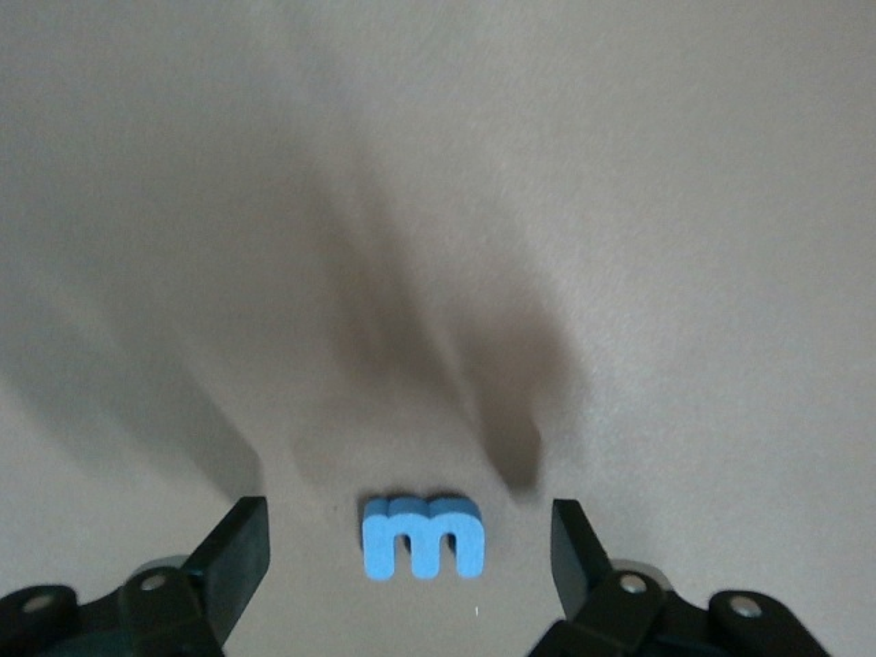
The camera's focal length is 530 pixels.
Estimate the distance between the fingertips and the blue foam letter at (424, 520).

0.016 m.

